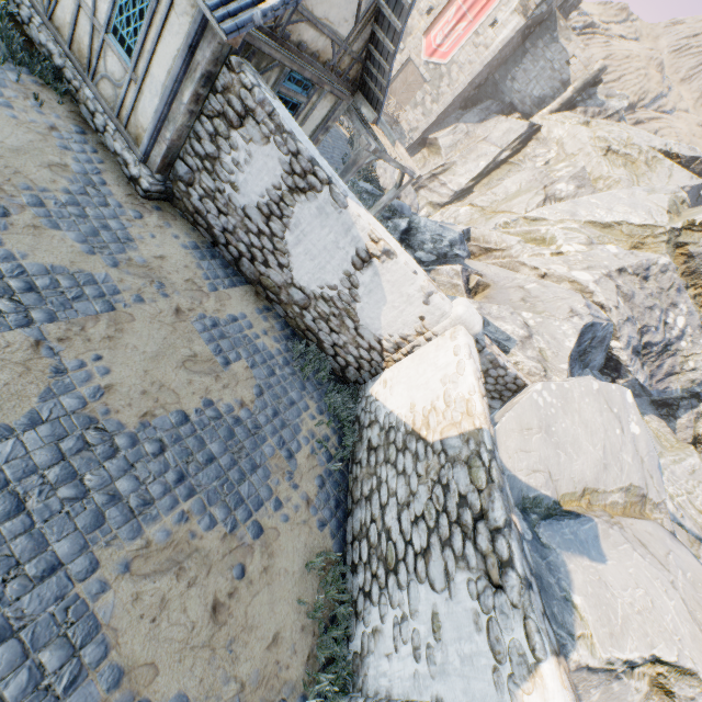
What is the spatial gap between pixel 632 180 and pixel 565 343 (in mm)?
24350

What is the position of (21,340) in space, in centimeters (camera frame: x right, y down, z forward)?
(-408, -13, 435)

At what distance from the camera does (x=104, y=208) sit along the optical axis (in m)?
6.16

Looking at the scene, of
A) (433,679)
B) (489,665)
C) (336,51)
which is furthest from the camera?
(336,51)

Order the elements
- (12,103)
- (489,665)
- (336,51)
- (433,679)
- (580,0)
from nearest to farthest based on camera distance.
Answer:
(489,665)
(433,679)
(12,103)
(336,51)
(580,0)

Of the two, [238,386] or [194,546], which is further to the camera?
[238,386]

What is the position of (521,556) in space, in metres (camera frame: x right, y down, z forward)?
(1.99, 2.39, 4.09)

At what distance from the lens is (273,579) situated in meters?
4.96

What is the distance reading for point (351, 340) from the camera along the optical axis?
765 centimetres

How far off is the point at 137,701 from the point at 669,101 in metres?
90.5

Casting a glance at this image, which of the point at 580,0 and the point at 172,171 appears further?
the point at 580,0

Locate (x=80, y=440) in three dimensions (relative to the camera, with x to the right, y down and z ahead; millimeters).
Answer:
(-3274, 1082, 4250)

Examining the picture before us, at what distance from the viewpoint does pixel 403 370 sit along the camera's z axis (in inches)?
286

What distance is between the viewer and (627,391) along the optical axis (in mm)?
8570

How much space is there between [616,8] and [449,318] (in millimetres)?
98856

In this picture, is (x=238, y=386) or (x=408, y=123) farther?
(x=408, y=123)

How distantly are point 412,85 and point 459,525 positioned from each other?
40.5 meters

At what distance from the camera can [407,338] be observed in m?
7.19

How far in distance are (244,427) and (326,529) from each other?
7.31ft

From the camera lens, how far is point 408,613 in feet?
15.3

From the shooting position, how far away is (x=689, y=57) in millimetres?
68062

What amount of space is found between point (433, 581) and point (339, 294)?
201 inches

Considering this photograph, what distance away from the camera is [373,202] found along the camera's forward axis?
16.0m
